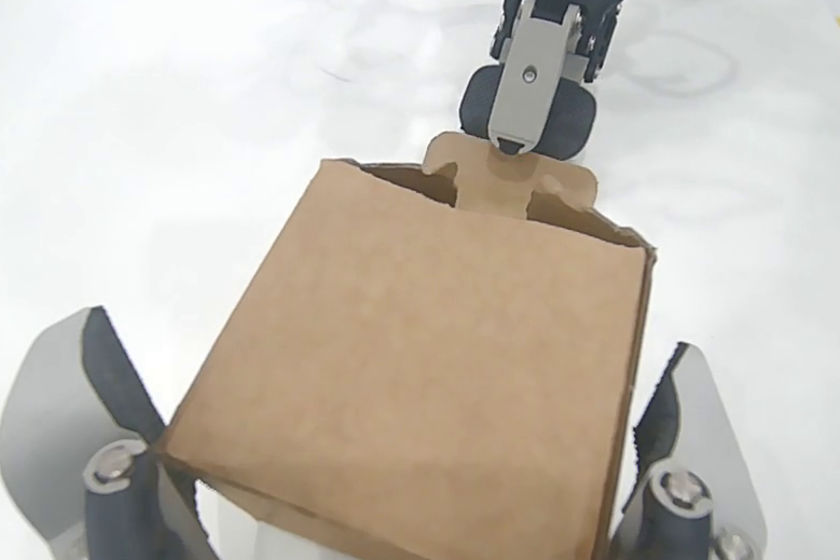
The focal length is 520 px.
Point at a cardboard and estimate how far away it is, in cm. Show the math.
Position in the image: (412, 392)
Edge pixels: (253, 280), (626, 421)
Size in pixels = √((626 − 253)² + (421 − 280)²) = 399 px
Real size ≈ 8.0 cm
Depth = focal length × real size ÷ size in pixels = 520 × 8.0 ÷ 399 = 10.4 cm
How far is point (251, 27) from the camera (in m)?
0.29
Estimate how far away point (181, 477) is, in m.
0.09
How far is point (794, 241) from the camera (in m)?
0.22
